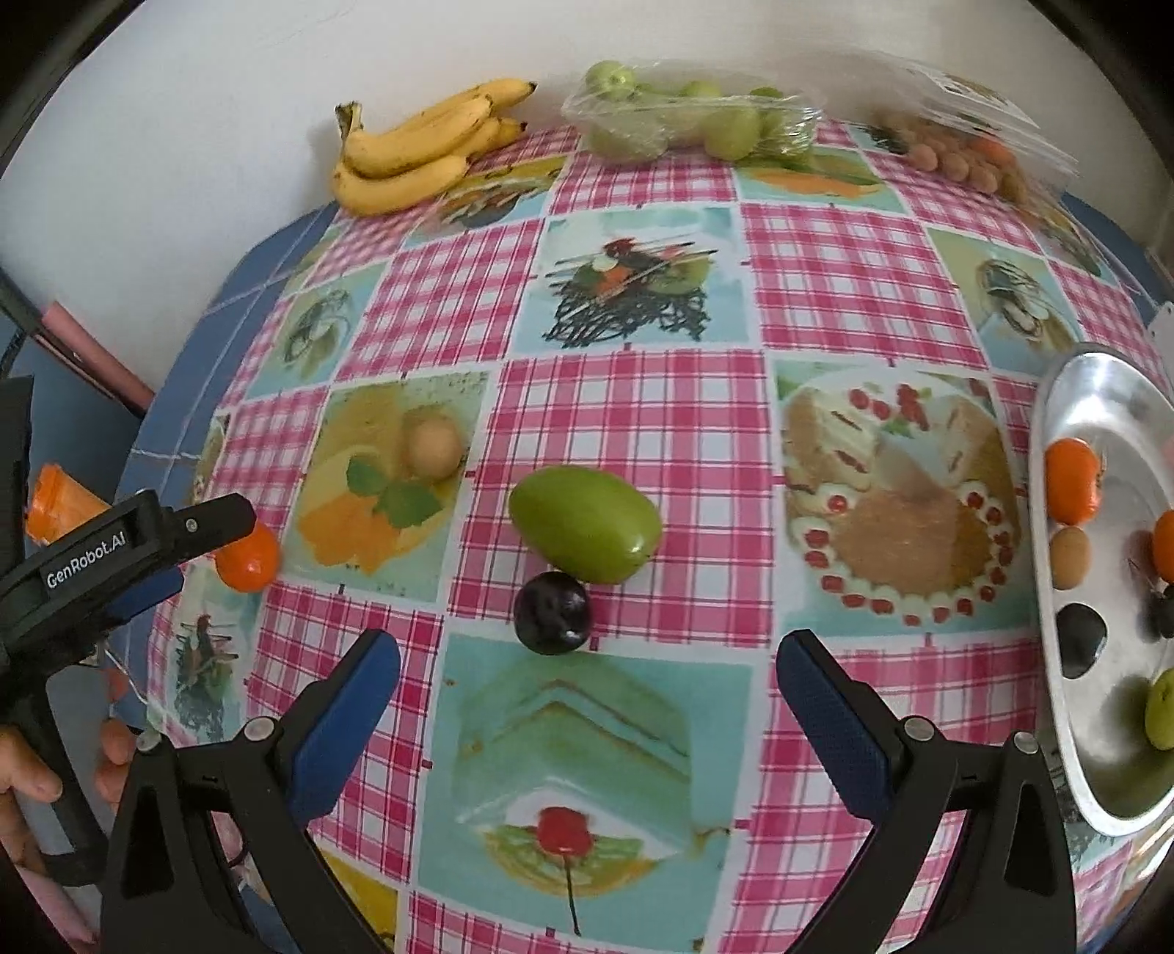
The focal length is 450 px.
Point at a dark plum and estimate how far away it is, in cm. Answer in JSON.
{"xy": [552, 613], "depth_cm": 13.9}
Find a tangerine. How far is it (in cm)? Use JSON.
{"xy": [250, 558], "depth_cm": 18.2}
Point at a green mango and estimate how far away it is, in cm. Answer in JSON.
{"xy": [585, 523], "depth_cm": 13.7}
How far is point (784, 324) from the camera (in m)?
0.18
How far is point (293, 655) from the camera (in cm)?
18.1
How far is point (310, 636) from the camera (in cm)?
18.2
